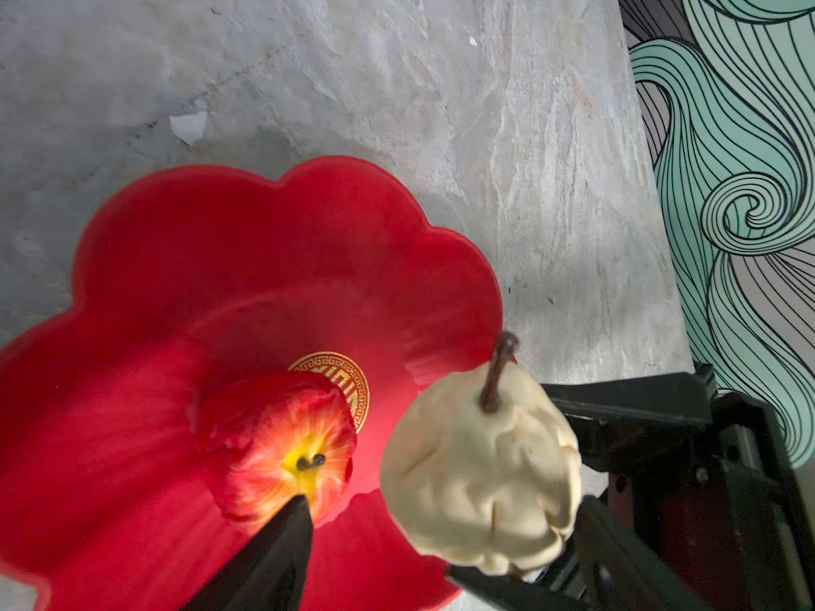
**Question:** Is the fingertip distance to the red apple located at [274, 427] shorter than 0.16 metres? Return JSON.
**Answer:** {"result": true}

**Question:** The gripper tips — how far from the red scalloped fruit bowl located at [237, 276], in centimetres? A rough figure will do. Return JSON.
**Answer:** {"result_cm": 15}

